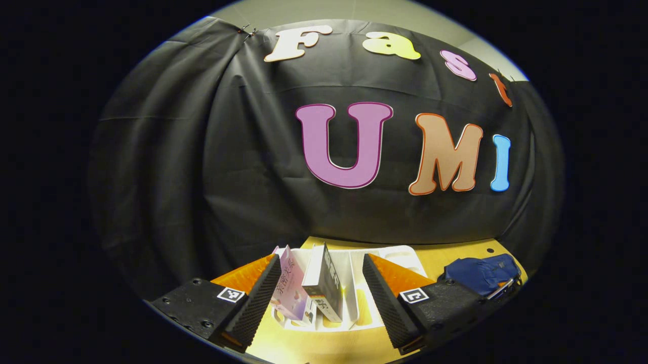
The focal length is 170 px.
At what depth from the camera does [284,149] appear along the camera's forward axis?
22.35 inches

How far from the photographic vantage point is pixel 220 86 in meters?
0.424

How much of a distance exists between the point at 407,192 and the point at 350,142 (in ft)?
0.903

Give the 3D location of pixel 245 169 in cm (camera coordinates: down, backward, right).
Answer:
(-6.3, -57.2, -30.4)

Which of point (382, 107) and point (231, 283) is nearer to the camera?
point (231, 283)

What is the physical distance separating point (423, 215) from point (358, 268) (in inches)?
13.48

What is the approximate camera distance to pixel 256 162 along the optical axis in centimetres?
58.6

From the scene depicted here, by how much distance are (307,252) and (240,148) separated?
475mm

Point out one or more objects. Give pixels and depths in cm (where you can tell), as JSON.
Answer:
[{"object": "schoolbag", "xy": [481, 272]}, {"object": "pink book", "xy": [289, 293]}, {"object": "dark-covered book", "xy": [324, 283], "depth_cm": 24.5}, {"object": "white bookshelf", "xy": [354, 283]}]

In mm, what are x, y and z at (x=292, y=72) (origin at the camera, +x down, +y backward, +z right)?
(-478, -463, -119)

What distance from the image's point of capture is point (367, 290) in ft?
1.370

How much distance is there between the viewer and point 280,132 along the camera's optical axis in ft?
1.793

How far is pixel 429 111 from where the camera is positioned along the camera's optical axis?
0.398m

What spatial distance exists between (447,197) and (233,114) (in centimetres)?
88.0

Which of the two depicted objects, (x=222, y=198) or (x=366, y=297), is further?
(x=222, y=198)

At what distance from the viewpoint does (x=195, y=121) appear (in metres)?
0.398

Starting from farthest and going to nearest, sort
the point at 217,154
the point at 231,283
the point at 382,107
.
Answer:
the point at 217,154 → the point at 382,107 → the point at 231,283

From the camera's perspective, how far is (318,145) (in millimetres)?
532
